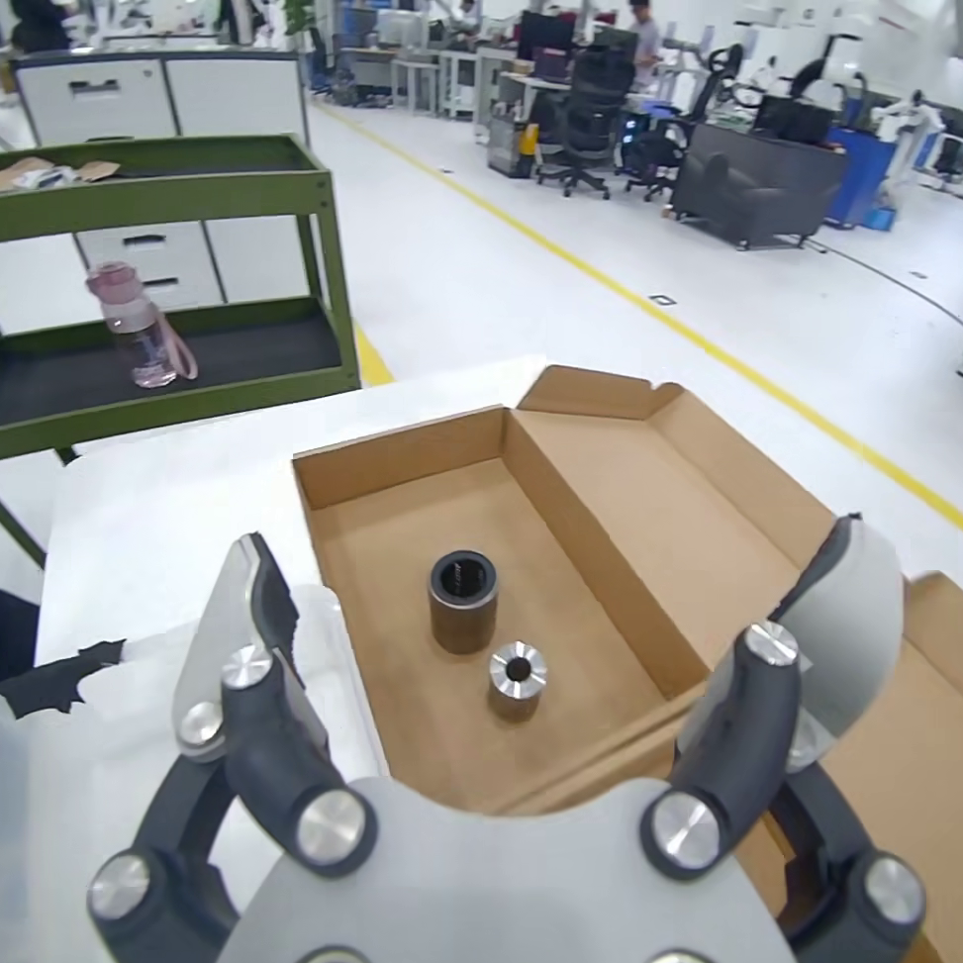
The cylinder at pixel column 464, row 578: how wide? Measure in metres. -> Around 0.046 metres, I'd say.
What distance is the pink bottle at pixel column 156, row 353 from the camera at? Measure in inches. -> Around 33.6 inches.
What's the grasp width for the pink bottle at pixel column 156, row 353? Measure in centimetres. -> That'd be about 9.2 centimetres.
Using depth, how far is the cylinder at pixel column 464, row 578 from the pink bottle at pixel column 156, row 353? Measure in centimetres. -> Estimated: 87.8 centimetres.
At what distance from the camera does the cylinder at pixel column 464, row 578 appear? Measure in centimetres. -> Around 35.4 centimetres.
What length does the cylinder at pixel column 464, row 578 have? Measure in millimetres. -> I make the cylinder at pixel column 464, row 578 about 81 millimetres.
